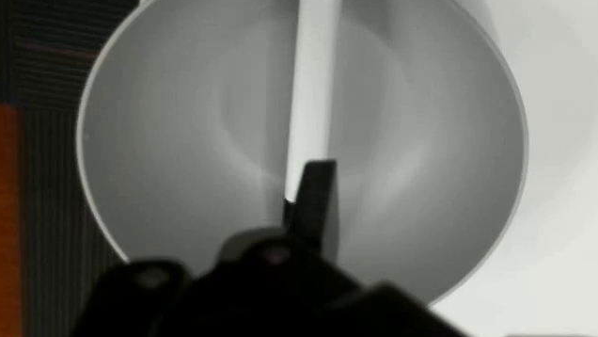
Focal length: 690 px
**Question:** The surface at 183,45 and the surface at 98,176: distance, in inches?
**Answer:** 2.5 in.

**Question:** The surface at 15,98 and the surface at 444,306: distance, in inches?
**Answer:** 36.7 in.

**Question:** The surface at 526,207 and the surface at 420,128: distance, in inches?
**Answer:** 3.2 in.

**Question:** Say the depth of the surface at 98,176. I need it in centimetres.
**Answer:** 28.5 cm.

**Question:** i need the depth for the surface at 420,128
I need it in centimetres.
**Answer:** 32.3 cm.

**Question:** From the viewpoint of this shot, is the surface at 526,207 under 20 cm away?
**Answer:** No.

